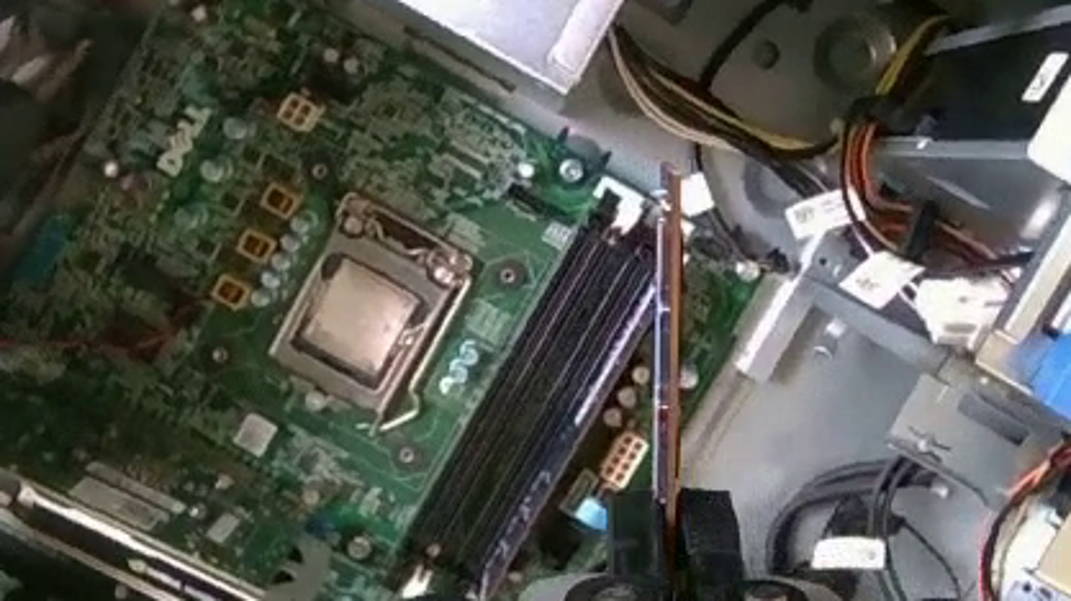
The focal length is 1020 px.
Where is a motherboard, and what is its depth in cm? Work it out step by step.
Position in the image: (288, 273)
Opposite edges: (99, 582), (514, 120)
Apparent size = sqrt((514 - 99)^2 + (582 - 120)^2) = 621 px
Actual size ≈ 22.1 cm
Distance = focal length * actual size / apparent size = 1020 * 22.1 / 621 = 36.3 cm
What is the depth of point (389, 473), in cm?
36.8
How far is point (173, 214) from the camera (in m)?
0.35
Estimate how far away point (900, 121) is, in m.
0.30
